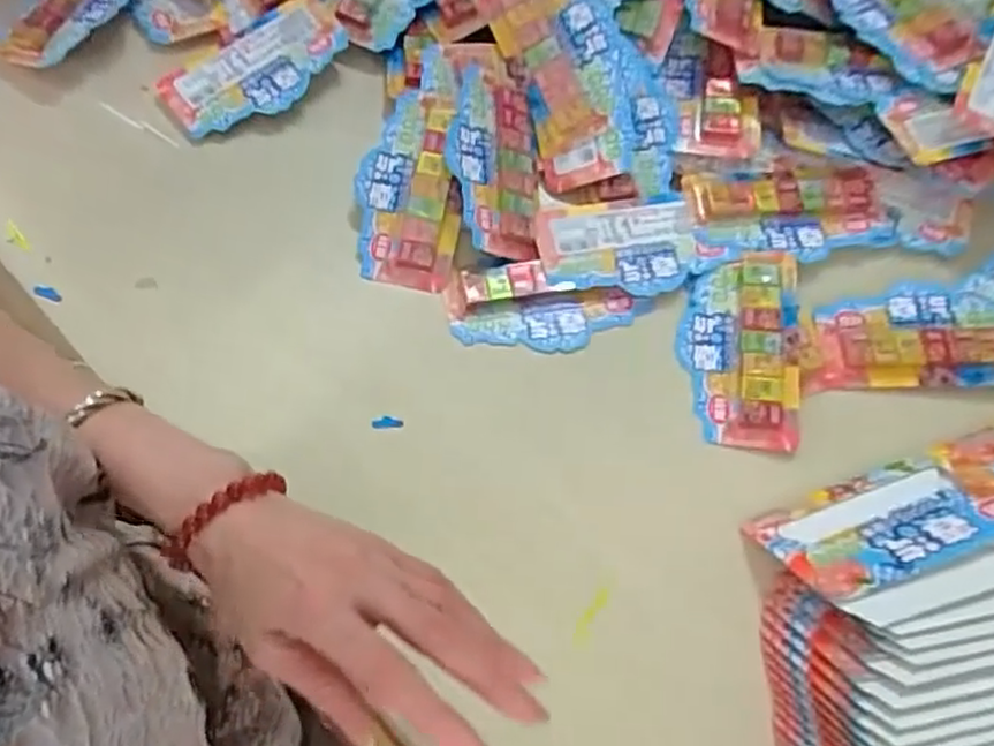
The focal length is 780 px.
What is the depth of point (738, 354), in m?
0.523
